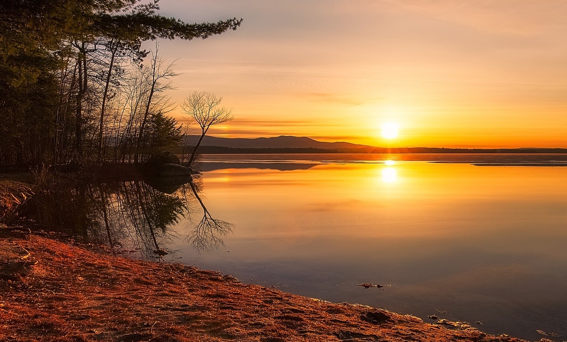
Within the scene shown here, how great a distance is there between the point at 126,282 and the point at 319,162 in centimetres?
5611

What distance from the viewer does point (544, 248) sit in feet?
30.6

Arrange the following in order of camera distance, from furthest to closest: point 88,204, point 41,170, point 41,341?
point 41,170 > point 88,204 > point 41,341

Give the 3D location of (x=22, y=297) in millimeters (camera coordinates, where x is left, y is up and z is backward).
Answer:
(3038, -1479, -5079)

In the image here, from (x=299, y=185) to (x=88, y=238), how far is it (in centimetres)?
1516

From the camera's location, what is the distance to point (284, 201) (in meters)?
17.4

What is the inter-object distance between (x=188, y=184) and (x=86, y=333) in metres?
22.9

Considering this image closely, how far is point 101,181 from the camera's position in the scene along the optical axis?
84.2ft

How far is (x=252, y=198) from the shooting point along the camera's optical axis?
18534mm

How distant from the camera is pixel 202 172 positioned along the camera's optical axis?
130 feet

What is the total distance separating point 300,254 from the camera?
8.95m

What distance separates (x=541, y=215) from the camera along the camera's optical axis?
44.2ft

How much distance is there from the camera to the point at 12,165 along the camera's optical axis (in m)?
24.3

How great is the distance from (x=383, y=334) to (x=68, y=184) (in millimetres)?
20629

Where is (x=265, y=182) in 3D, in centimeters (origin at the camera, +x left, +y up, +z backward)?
(110, -74, -2679)

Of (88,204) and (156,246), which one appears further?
(88,204)

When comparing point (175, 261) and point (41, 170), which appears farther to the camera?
point (41, 170)

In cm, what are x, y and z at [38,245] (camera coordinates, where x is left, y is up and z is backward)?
(423, -131, -758)

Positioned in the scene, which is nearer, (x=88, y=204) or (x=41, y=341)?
(x=41, y=341)

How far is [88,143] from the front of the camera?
29.2 meters

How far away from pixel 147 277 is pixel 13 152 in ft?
86.3

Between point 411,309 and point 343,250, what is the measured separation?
136 inches

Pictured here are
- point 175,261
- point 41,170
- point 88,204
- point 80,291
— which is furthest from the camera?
point 41,170
